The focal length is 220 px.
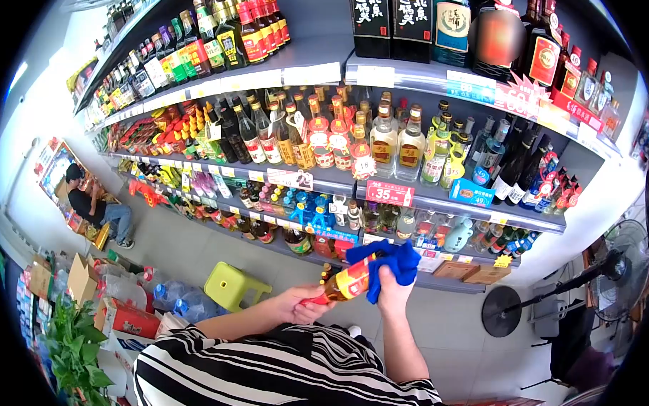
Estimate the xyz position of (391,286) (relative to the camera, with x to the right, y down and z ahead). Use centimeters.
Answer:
(10.4, 13.0, 31.3)

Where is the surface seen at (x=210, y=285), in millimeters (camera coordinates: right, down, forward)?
(-733, 532, 1197)

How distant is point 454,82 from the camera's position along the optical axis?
313 millimetres

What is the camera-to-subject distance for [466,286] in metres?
1.137

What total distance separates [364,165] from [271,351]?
0.546 meters

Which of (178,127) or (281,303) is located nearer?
(281,303)

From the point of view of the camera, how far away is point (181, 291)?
3.917ft

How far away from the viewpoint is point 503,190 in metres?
0.504

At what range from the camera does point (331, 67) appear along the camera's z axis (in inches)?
15.15

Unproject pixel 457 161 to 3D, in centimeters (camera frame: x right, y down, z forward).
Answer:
(37.4, -11.5, 53.1)

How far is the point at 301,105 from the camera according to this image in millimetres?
672

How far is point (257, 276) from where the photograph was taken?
1.538 metres

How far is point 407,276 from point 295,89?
0.647 meters

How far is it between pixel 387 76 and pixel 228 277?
1341 millimetres

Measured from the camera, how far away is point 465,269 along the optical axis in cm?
100.5

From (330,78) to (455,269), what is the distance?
115.4 centimetres

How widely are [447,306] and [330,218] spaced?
118.3 centimetres

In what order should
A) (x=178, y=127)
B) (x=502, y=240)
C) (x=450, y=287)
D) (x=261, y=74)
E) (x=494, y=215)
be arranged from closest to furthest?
(x=261, y=74) → (x=494, y=215) → (x=502, y=240) → (x=178, y=127) → (x=450, y=287)

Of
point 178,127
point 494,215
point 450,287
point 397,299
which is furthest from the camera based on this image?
point 450,287

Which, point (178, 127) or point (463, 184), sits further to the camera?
point (178, 127)

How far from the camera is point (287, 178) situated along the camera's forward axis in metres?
0.776

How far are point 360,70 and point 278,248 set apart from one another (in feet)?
4.384
